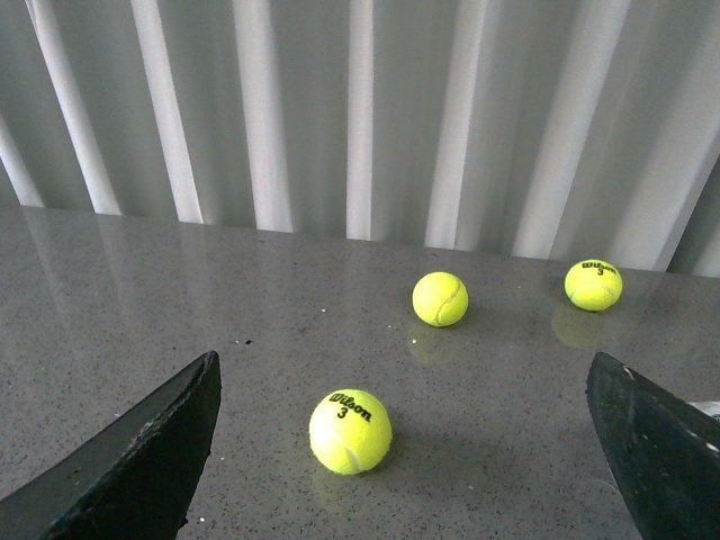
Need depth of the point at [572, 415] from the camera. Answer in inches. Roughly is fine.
I'd say 17 in.
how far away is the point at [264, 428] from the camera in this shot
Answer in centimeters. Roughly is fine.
It's about 41 cm away.
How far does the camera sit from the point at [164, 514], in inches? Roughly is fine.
Looks like 3 in.
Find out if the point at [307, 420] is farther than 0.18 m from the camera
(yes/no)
yes
